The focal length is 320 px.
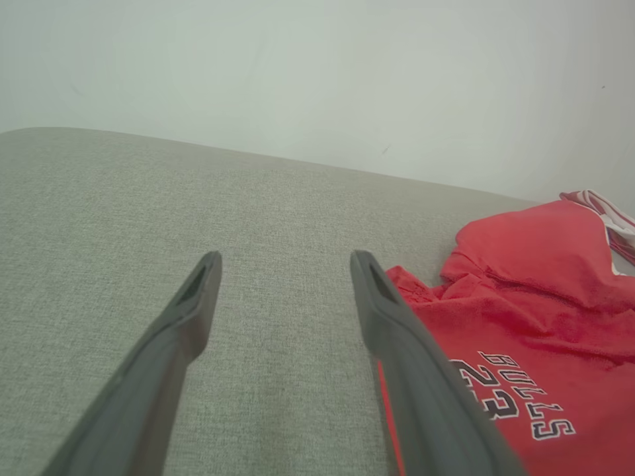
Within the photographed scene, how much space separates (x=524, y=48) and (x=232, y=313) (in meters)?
0.70

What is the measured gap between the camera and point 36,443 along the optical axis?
0.13 m

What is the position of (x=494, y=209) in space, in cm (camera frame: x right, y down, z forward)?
(24.2, -3.8, 46.6)

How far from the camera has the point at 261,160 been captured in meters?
0.43

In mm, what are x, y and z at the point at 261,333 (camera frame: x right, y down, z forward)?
(-36, 62, 201)

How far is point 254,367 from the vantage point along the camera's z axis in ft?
0.60

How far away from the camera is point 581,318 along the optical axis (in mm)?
250

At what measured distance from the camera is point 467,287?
9.83 inches

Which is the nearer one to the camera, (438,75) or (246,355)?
(246,355)

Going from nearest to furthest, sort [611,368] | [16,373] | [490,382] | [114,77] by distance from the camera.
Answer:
[16,373] → [490,382] → [611,368] → [114,77]

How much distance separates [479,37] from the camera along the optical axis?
58.5cm

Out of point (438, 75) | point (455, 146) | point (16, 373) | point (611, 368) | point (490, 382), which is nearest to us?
point (16, 373)

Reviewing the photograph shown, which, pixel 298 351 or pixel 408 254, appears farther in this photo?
pixel 408 254

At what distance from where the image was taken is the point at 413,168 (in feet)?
2.27

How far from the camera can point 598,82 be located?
0.65 meters

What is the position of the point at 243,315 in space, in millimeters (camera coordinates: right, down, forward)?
(-49, 52, 208)

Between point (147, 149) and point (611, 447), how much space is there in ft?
1.61

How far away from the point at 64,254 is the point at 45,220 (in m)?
0.05

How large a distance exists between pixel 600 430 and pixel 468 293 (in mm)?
106

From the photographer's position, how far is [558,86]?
0.65m

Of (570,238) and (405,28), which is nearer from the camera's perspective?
(570,238)

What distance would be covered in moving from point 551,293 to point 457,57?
499mm

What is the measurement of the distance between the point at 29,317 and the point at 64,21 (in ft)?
1.83
